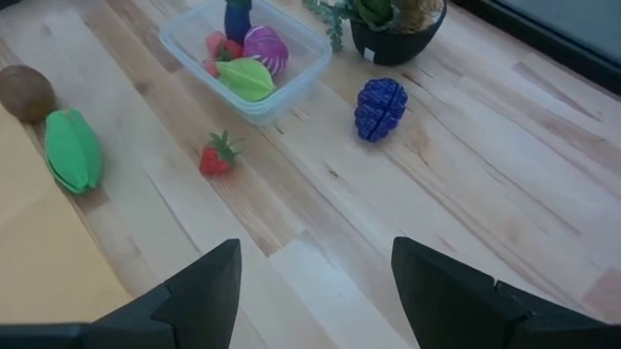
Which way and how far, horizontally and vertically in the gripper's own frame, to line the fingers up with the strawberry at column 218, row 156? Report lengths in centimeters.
Shift 7.4 centimeters to the left and 2.7 centimeters down.
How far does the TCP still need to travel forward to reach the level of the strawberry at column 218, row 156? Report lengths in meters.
I'd say 0.220 meters.
